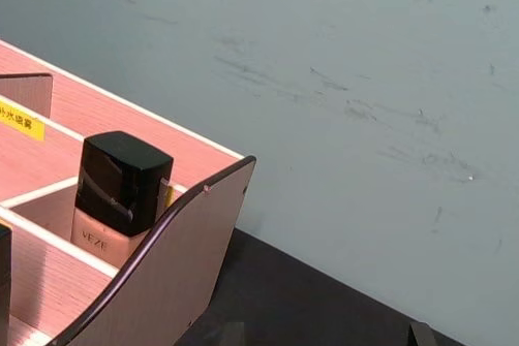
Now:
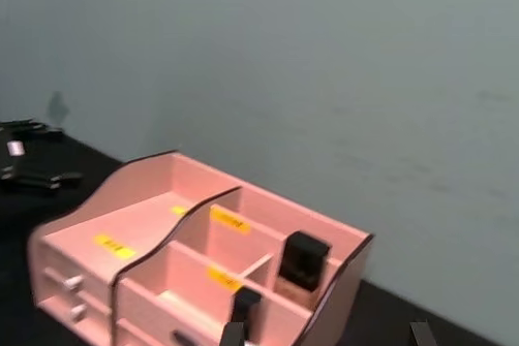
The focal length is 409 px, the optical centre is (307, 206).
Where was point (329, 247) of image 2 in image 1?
[167, 161]
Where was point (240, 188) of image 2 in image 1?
[47, 76]
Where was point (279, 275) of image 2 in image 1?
[76, 207]
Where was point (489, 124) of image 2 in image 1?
[426, 25]
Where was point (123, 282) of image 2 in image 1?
out of view
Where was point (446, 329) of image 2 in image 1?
[349, 302]
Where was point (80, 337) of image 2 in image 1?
out of view
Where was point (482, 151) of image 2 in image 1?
[413, 63]
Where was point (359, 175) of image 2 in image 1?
[248, 91]
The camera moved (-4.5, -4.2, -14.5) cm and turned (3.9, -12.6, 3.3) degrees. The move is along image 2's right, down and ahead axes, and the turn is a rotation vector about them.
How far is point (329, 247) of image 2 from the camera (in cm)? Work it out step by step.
In image 1: (167, 161)
Lens distortion: small
With the camera's turn undone = (167, 161) rotated by (-3.9, 12.6, -3.3) degrees = (261, 196)
Parallax in x = 261 - 329 = -68 px
Pixels from centre = 261 - 307 = -46 px
Depth = (focal length * move right - pixels from centre * move ahead) / parallax = (409 * (-4.5) - (-46) * (-14.5)) / (-68) = (-1840.5 - 667) / (-68) = -2507.5 / (-68) = 36.9 cm
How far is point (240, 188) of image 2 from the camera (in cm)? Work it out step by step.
In image 1: (47, 76)
Lens distortion: small
With the camera's turn undone = (47, 76) rotated by (-3.9, 12.6, -3.3) degrees = (157, 129)
Parallax in x = 157 - 240 = -83 px
Pixels from centre = 157 - 307 = -150 px
Depth = (focal length * move right - pixels from centre * move ahead) / parallax = (409 * (-4.5) - (-150) * (-14.5)) / (-83) = (-1840.5 - 2175) / (-83) = -4015.5 / (-83) = 48.4 cm
